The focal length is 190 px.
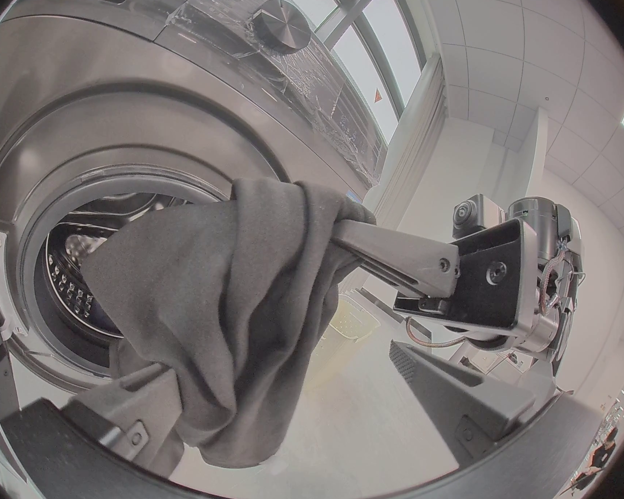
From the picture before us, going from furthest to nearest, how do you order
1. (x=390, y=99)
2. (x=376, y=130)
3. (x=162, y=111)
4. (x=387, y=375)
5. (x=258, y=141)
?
(x=390, y=99)
(x=387, y=375)
(x=376, y=130)
(x=258, y=141)
(x=162, y=111)

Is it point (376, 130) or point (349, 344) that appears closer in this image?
point (376, 130)

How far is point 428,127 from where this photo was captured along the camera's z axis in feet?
5.65

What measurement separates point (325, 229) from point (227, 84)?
0.15m

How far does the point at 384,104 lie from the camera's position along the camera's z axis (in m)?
1.40

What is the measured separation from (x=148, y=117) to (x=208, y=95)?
0.05 metres

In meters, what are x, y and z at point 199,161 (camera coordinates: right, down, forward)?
(-0.103, -0.083, 0.147)

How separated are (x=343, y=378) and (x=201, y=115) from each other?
111.0 cm

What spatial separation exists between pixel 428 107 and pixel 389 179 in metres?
1.08

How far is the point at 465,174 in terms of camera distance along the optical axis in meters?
1.96

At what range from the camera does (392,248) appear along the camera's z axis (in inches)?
3.71

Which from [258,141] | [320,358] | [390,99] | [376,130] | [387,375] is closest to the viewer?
[258,141]

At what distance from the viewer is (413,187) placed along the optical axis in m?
2.18

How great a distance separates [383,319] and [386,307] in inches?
12.74

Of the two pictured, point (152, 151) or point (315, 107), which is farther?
point (315, 107)

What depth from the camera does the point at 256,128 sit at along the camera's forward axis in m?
0.16

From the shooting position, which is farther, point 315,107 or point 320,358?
point 320,358

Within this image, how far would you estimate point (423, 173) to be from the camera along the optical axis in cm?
226.2

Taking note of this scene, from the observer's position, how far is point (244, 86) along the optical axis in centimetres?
12.6

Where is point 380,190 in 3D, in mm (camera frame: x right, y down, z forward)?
(582, -499, 1516)

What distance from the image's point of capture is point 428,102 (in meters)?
1.50

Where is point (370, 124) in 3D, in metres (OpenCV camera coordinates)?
(0.097, -0.202, 0.267)

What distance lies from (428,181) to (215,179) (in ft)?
9.09
